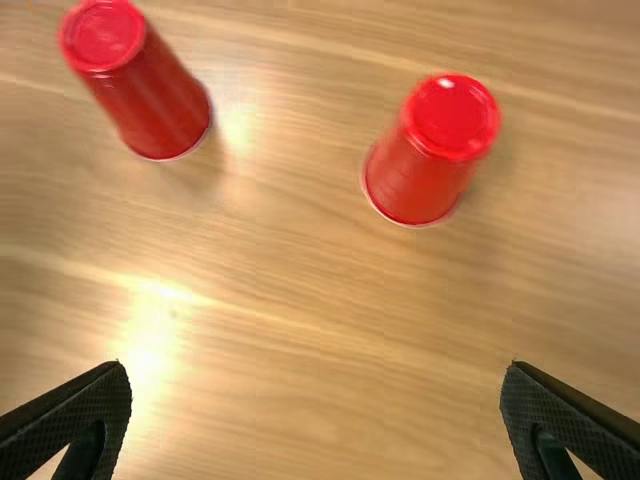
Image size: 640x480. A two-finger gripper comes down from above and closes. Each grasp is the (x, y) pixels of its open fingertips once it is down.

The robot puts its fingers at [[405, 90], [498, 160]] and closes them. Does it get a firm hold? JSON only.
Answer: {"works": true}

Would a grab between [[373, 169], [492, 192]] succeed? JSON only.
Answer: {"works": false, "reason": "slips"}

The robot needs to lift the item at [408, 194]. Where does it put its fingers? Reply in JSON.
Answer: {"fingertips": [[380, 117], [484, 181]]}

